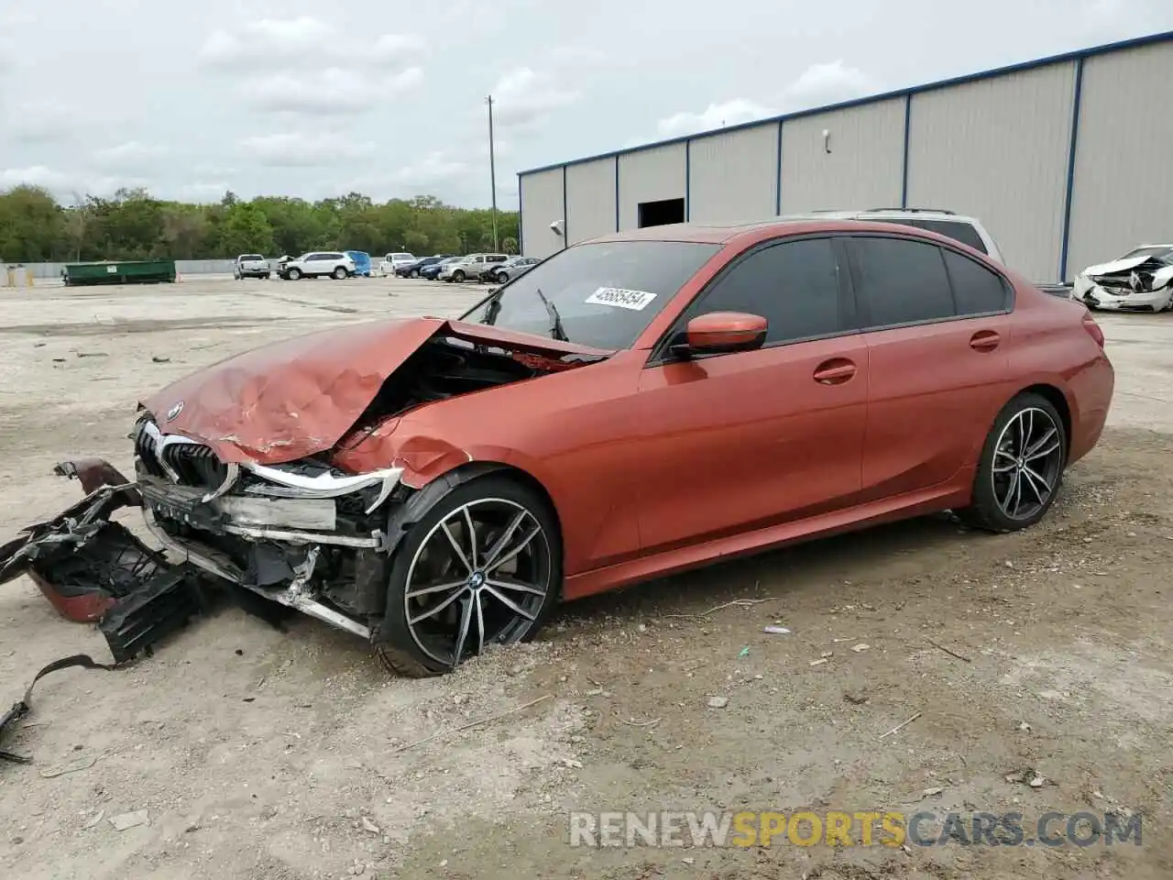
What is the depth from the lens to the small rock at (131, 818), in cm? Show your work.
Edge pixels: (110, 823), (148, 812)
True span across the line of sight ≈ 11.2 cm
Span in pixels = √((148 - 110)² + (823 - 812)²) = 40 px
Focal length ≈ 960 px
Depth = focal length × true span / span in pixels = 960 × 11.2 / 40 = 268.8 cm
